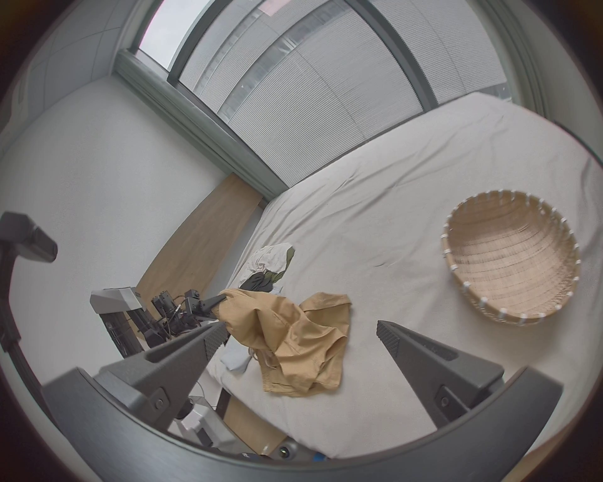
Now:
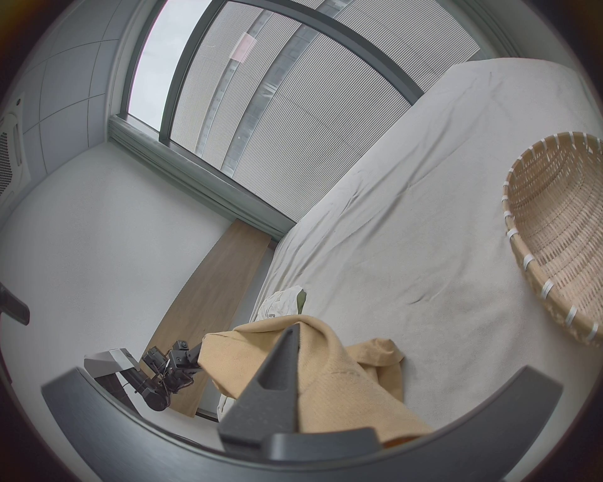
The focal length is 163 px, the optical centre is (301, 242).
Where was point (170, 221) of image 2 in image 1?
[167, 165]
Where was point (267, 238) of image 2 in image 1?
[258, 196]
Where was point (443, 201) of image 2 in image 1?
[416, 204]
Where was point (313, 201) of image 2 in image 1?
[309, 171]
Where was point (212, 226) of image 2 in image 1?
[207, 175]
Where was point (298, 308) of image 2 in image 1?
[287, 261]
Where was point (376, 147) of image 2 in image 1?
[380, 139]
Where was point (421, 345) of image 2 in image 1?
[377, 292]
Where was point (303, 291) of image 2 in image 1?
[292, 248]
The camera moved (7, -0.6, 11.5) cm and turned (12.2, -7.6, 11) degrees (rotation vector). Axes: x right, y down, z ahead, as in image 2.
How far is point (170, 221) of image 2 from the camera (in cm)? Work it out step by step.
In image 1: (167, 165)
Lens distortion: too large to triangulate
Estimated depth ≈ 112.6 cm
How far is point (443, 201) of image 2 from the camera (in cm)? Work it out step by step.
In image 1: (416, 204)
Lens distortion: too large to triangulate
Estimated depth ≈ 27.5 cm
